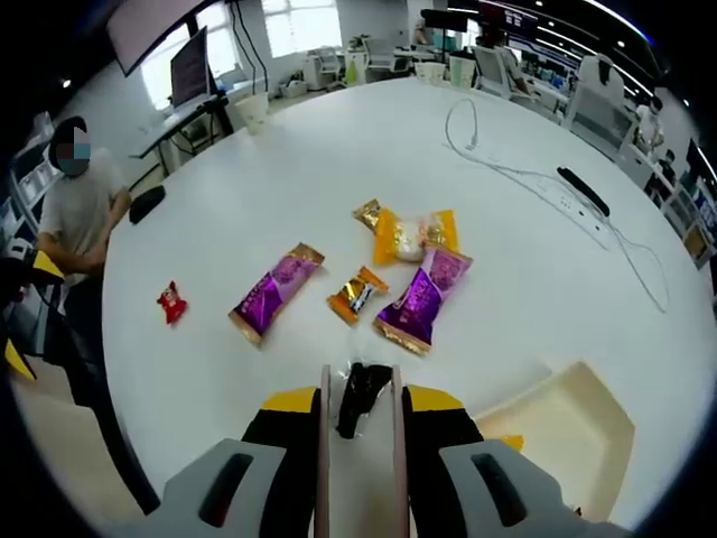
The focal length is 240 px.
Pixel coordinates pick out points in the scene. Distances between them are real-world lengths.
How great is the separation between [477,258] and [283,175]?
256 mm

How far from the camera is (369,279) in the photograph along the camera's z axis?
0.176 meters

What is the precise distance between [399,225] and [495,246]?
9.6cm

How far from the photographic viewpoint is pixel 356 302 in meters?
0.165

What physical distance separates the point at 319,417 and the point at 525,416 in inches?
5.45

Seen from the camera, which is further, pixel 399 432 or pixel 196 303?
pixel 196 303

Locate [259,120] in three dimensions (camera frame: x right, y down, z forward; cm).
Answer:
(-21.6, -33.0, 38.6)

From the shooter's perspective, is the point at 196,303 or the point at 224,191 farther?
the point at 224,191

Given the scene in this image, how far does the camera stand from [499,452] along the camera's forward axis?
0.048 metres

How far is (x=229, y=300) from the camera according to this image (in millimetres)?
186

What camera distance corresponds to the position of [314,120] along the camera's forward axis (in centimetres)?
40.2

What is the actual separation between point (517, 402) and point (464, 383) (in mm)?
44

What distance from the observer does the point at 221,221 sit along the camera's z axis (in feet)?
0.812

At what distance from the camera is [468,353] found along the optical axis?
0.485 feet

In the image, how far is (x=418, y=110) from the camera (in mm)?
402

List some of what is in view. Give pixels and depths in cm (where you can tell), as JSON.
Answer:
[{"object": "white table", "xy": [224, 191], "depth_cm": 28.7}, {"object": "red candy", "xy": [171, 300], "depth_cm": 17.8}, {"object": "cream container", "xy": [571, 432]}, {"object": "person", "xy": [78, 213]}, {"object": "white cable", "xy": [522, 172]}, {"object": "black remote", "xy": [583, 191]}]

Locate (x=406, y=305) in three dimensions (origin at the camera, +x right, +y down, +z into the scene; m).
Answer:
(0.029, 0.019, 0.153)

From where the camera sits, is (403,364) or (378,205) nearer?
(403,364)
